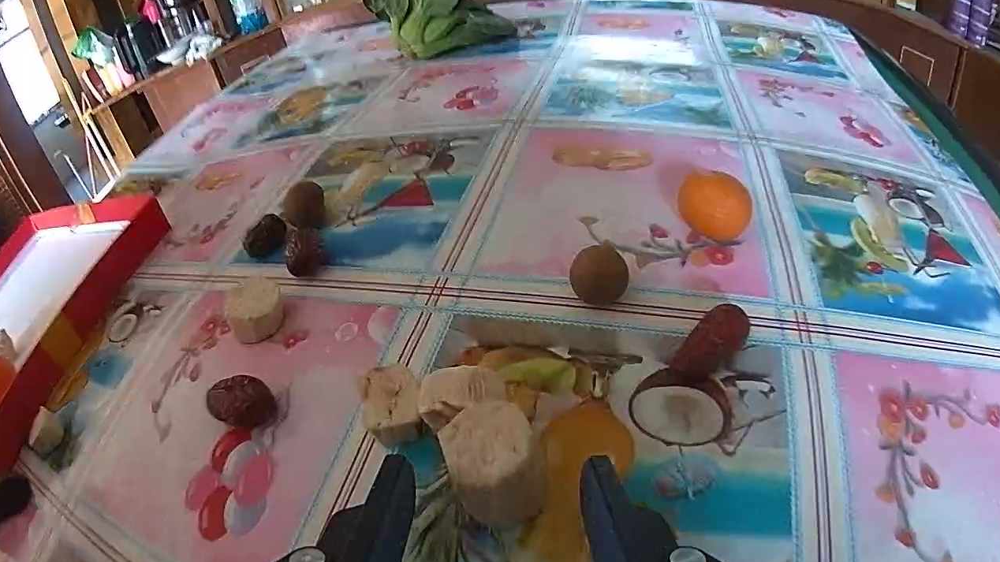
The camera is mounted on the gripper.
How much length does the smaller beige chunk @ <491, 450> have in mm? Digits only.
34
how wide the smaller beige chunk @ <491, 450> is in mm? Digits only.
23
